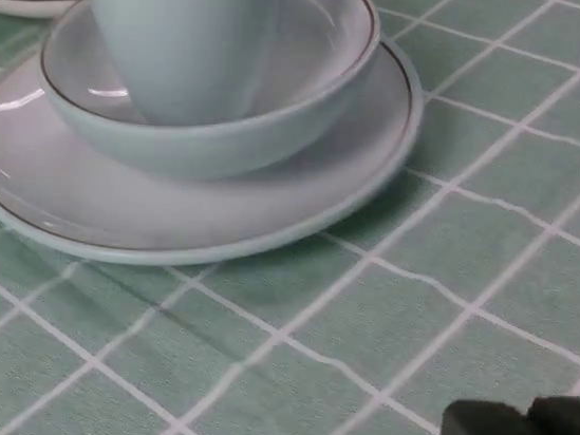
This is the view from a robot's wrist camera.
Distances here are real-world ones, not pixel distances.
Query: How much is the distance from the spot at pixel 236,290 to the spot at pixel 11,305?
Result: Around 79 mm.
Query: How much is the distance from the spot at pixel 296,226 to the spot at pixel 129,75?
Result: Around 87 mm.
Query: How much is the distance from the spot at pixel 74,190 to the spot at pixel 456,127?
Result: Around 153 mm.
